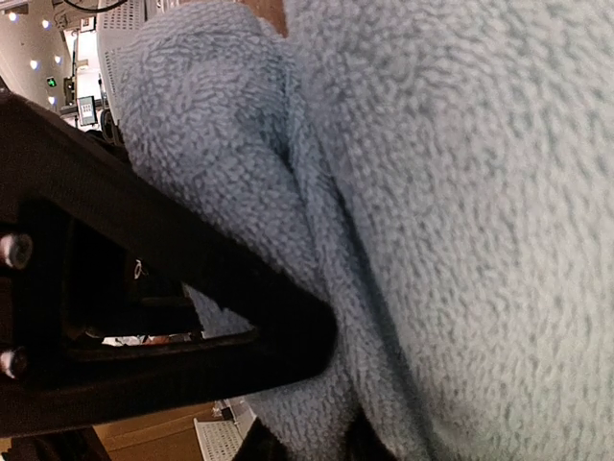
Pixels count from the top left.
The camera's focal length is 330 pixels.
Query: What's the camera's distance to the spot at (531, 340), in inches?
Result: 1.5in
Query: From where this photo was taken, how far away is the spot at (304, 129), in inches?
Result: 2.4in
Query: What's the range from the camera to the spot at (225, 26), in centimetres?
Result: 5.3cm
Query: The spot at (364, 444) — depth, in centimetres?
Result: 6.2cm
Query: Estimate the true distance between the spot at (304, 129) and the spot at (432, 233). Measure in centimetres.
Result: 3.1cm
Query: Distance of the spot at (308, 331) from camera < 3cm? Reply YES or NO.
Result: NO
